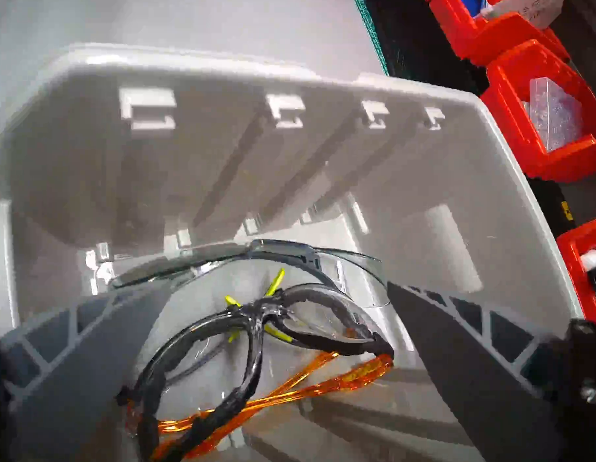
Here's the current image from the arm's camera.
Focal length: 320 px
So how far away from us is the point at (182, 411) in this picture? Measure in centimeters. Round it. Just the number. 16
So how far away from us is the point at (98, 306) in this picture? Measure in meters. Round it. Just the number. 0.08
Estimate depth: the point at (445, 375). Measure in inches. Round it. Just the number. 3
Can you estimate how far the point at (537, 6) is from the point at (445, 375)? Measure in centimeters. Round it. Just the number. 39
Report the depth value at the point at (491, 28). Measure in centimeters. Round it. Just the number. 25
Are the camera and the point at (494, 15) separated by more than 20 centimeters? Yes
